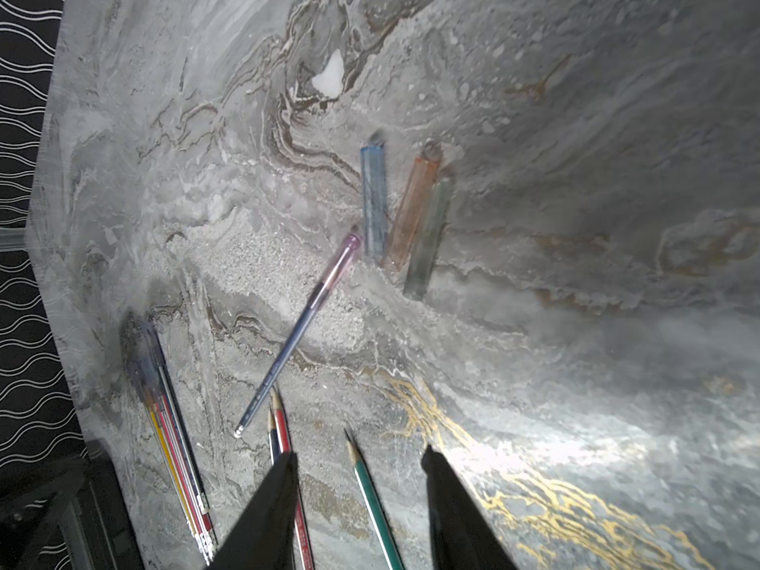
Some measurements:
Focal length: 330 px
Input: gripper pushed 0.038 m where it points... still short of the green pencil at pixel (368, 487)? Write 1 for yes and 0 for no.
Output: 1
